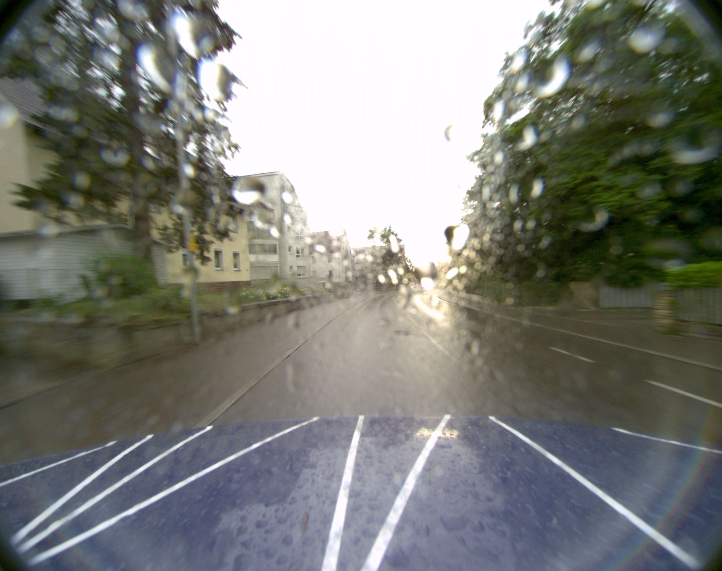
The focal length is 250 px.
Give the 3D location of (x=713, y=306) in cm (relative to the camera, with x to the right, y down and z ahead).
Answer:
(764, 39, 552)

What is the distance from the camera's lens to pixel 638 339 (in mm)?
6486

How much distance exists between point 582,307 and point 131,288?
56.2 ft

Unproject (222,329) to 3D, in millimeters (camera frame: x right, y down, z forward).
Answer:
(-4288, 1271, 7747)

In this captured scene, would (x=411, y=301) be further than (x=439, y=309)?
Yes

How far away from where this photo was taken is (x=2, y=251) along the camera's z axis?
6165 millimetres

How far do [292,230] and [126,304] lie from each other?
101ft

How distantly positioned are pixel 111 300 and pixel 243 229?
51.1 ft

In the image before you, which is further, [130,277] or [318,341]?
[318,341]

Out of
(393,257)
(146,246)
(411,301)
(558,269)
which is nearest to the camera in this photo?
(146,246)

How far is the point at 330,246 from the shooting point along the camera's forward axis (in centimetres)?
5390

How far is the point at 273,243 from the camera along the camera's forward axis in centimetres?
3157

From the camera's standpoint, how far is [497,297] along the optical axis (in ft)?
48.8

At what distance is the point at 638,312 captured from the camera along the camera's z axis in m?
10.6

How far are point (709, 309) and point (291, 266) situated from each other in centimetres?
3451

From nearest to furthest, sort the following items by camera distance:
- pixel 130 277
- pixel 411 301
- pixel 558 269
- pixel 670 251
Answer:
1. pixel 130 277
2. pixel 670 251
3. pixel 558 269
4. pixel 411 301

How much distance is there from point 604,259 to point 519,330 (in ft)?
15.8

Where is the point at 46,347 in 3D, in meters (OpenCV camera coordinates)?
(-5.78, 1.08, 4.65)

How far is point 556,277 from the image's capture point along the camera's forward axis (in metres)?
13.4

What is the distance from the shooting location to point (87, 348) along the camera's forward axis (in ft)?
14.8

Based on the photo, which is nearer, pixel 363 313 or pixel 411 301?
pixel 363 313

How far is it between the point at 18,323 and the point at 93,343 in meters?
2.30

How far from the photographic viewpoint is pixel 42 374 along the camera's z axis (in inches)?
176
